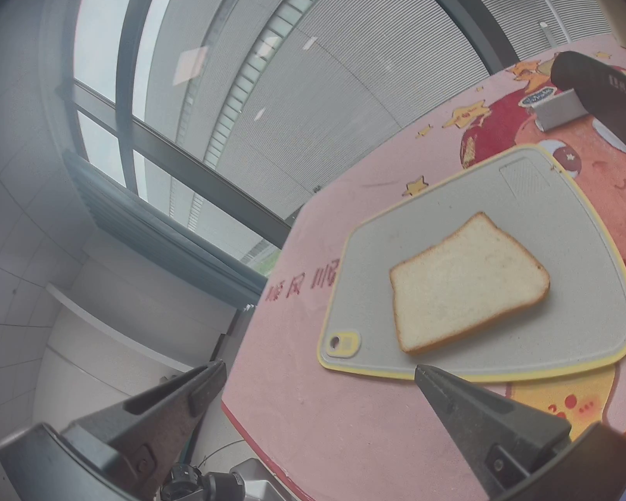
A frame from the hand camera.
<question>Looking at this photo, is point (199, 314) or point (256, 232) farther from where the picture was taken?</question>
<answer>point (199, 314)</answer>
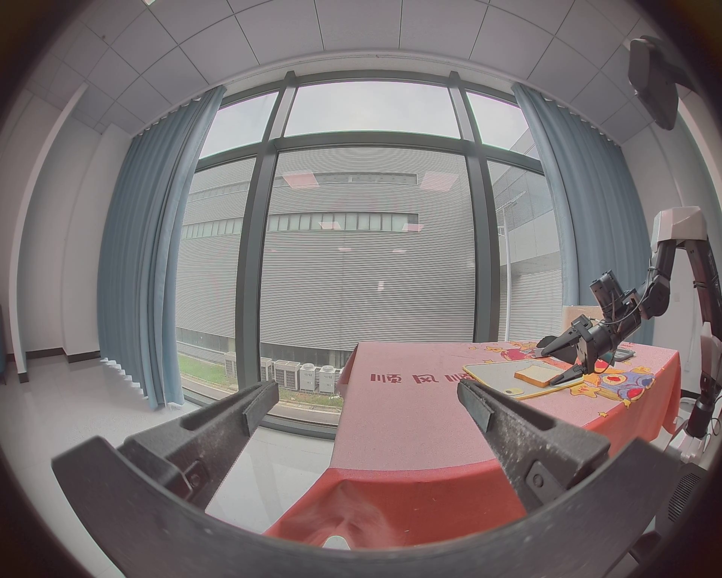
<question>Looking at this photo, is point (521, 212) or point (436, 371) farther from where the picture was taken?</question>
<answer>point (521, 212)</answer>
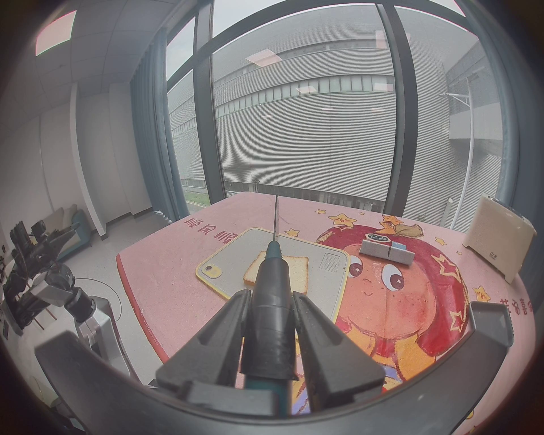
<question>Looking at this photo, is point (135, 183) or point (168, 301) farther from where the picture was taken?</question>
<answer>point (135, 183)</answer>
